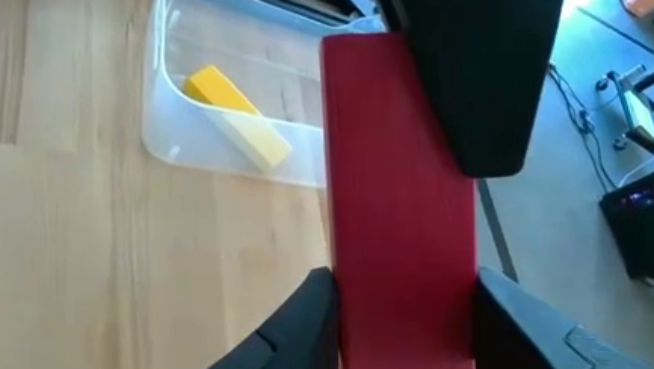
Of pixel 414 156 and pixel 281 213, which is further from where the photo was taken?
pixel 281 213

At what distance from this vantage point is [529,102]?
3.45 inches

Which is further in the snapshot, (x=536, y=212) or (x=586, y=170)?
(x=586, y=170)

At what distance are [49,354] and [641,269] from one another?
2771 millimetres

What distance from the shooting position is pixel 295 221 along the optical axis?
0.39 meters

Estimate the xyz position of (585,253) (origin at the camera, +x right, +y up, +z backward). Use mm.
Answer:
(1264, -336, -2305)

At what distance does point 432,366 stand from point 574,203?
2696 mm

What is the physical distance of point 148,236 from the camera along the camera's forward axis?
321 millimetres

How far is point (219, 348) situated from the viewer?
31.0 centimetres

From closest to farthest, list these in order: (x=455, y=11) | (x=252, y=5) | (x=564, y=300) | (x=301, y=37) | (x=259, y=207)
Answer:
1. (x=455, y=11)
2. (x=259, y=207)
3. (x=252, y=5)
4. (x=301, y=37)
5. (x=564, y=300)

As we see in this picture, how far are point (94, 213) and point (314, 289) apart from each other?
0.848ft

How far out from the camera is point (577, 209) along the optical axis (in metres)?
2.46

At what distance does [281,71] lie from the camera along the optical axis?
1.509 feet

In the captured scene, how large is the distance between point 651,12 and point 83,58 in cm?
514.3

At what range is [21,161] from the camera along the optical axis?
302mm

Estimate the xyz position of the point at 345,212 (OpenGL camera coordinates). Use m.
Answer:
(0.004, -0.005, -0.092)

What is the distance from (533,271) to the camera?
6.593 feet
